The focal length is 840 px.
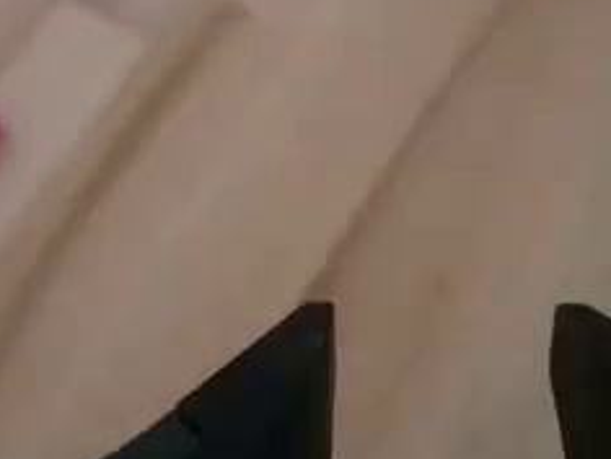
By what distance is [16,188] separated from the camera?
267 mm

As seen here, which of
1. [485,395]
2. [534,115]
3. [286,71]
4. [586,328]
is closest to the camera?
[586,328]

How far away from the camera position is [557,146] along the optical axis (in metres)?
0.228

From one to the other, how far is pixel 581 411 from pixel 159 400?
0.159 meters

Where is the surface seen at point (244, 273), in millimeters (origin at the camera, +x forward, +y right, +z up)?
(239, -17, -12)

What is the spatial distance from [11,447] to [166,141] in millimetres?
97

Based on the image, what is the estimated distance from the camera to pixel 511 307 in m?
0.217

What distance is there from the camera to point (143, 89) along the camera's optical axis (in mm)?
268

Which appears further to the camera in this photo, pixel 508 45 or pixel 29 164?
pixel 29 164

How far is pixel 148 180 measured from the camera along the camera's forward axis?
0.257 meters

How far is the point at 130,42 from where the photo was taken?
27.6cm

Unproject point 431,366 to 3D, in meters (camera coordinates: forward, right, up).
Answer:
(0.217, 0.033, -0.035)

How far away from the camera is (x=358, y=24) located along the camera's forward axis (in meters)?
0.257

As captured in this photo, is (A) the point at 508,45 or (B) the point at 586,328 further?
(A) the point at 508,45

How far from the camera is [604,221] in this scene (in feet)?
0.716

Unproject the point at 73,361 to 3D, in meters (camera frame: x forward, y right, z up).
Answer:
(0.243, -0.065, -0.037)

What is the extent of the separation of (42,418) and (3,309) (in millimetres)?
36

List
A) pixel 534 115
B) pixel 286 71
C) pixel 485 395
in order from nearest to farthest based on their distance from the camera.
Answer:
pixel 485 395
pixel 534 115
pixel 286 71

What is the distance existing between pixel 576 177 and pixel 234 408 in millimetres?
172

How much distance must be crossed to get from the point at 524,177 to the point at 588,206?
0.063ft

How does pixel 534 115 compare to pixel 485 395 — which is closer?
pixel 485 395

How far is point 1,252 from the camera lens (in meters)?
0.261

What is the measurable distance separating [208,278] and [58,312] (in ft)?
0.150
